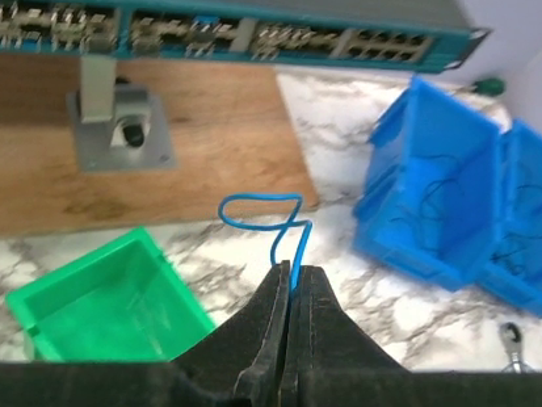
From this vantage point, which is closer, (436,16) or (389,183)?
(436,16)

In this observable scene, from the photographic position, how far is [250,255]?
578mm

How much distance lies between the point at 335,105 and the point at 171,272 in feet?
1.33

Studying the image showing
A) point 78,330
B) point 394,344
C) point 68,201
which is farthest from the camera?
point 394,344

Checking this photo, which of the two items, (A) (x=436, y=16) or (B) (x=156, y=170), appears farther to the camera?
(B) (x=156, y=170)

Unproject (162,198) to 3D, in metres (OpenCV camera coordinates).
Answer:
(-0.113, -0.005, 0.556)

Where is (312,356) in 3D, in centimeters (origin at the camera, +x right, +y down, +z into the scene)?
(0.7, 2.4, 8.0)

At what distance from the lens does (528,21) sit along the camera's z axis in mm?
801

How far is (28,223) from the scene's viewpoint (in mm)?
493

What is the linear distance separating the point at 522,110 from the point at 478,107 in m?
0.10

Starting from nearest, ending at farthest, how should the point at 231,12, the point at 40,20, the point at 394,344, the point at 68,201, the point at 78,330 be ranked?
the point at 40,20
the point at 231,12
the point at 78,330
the point at 68,201
the point at 394,344

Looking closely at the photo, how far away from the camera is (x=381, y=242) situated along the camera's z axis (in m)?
0.59

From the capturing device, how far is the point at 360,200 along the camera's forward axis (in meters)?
0.66

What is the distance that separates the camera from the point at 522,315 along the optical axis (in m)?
0.69

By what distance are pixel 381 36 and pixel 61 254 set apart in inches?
13.95

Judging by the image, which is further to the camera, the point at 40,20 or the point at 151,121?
the point at 151,121

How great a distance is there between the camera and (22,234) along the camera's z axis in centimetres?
49.0

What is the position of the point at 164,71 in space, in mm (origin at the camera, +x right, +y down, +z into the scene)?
(-128, -160, 642)

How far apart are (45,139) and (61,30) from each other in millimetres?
299

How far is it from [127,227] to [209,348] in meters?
0.47

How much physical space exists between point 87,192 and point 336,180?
1.019 feet

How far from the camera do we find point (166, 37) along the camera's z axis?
11.36 inches

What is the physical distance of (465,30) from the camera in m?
0.34
